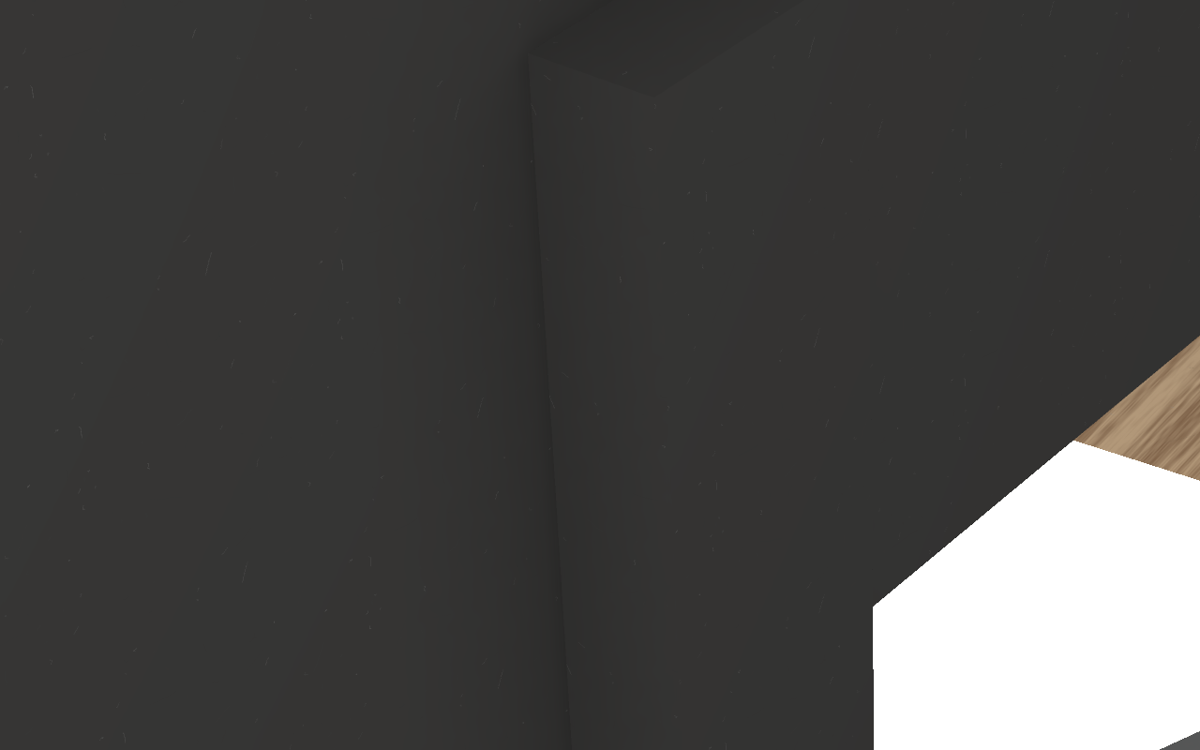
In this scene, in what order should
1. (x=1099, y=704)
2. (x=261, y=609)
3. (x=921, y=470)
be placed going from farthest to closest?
(x=1099, y=704)
(x=921, y=470)
(x=261, y=609)

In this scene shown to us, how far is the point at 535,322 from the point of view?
2.082 ft

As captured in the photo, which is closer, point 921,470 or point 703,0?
point 703,0

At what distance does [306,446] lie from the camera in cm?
59.7

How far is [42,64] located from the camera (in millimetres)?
524

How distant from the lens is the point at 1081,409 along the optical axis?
31.39 inches

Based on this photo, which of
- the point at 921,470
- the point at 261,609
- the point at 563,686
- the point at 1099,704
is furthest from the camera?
the point at 1099,704

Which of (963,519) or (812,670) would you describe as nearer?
(812,670)

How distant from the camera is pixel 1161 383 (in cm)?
247.5

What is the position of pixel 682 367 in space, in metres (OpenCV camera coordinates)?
(0.013, -0.001, 0.624)

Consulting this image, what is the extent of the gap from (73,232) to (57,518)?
0.04 metres

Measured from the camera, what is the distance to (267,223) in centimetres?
57.3

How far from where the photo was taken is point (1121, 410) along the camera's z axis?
8.044ft

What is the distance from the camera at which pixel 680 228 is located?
24.03 inches

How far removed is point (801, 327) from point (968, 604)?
312 millimetres

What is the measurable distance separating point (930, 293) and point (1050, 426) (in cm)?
6.8

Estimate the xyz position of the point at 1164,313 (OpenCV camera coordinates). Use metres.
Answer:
(0.117, -0.013, 0.813)

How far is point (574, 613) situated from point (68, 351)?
0.470 feet

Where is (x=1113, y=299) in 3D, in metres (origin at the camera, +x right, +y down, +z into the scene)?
(0.104, -0.015, 0.793)

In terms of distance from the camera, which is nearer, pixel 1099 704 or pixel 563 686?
pixel 563 686

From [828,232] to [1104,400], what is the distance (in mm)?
174

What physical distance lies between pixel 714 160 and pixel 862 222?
0.05m

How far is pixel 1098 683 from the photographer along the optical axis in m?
0.92
